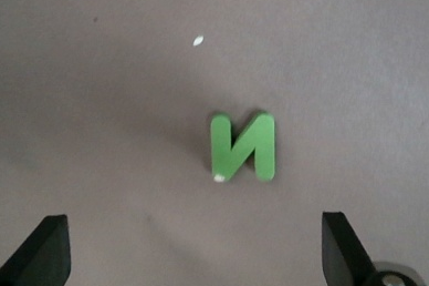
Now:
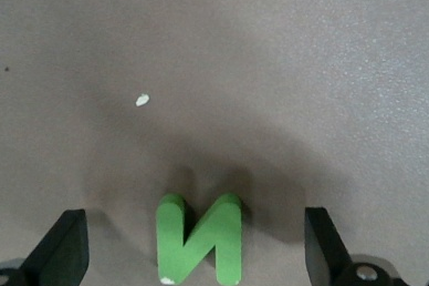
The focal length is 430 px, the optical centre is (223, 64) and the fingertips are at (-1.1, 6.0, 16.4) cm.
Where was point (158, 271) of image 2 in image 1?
[212, 170]
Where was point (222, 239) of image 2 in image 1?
[261, 144]
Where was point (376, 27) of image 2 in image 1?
out of view
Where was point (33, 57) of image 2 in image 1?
[115, 10]
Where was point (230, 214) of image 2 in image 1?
[267, 124]
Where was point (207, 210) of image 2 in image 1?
[247, 124]
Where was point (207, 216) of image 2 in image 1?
[247, 129]
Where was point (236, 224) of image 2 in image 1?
[271, 132]
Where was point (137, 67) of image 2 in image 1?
[193, 16]
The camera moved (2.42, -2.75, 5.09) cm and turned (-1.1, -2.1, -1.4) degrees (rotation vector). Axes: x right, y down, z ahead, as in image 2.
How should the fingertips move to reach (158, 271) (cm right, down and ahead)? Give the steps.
Same point in image 1: (212, 170)
Lens distortion: small
Corrected for the turn = (212, 170) rotated by (1.1, 2.1, 1.4) degrees = (225, 161)
Parallax in y = 161 - 271 = -110 px
Pixels from centre = 161 - 64 = 97 px
Depth = (focal length * move down - pixels from centre * move ahead) / parallax = (430 * (-2.75) - 97 * 5.09) / (-110) = (-1182.5 - 493.73) / (-110) = -1676.23 / (-110) = 15.2 cm
Right of the camera = (x - centre x) * depth / focal length = (158 - 223) * 15.2 / 430 = -2.3 cm
Down from the camera = (y - centre y) * depth / focal length = (271 - 64) * 15.2 / 430 = 7.3 cm
Offset = (right, down, depth) - fingertips = (-2.3, 7.3, 15.2) - (-1.1, 6.0, 16.4) = (-1.2, 1.3, -1.2) cm
If I closed now, would that point be between the fingertips? maybe
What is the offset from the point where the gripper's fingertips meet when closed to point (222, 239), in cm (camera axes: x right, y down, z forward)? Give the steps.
Same point in image 1: (261, 144)
Lens distortion: small
Corrected for the turn = (261, 144) rotated by (1.1, 2.1, 1.4) degrees = (275, 137)
Parallax in y = 137 - 239 = -102 px
Pixels from centre = 137 - 64 = 73 px
Depth = (focal length * move down - pixels from centre * move ahead) / parallax = (430 * (-2.75) - 73 * 5.09) / (-102) = (-1182.5 - 371.57) / (-102) = -1554.07 / (-102) = 15.2 cm
Right of the camera = (x - centre x) * depth / focal length = (222 - 223) * 15.2 / 430 = 0.0 cm
Down from the camera = (y - centre y) * depth / focal length = (239 - 64) * 15.2 / 430 = 6.2 cm
Offset = (right, down, depth) - fingertips = (0.0, 6.2, 15.2) - (-1.1, 6.0, 16.4) = (1.1, 0.2, -1.2) cm
If I closed now, would that point be between the fingertips? yes
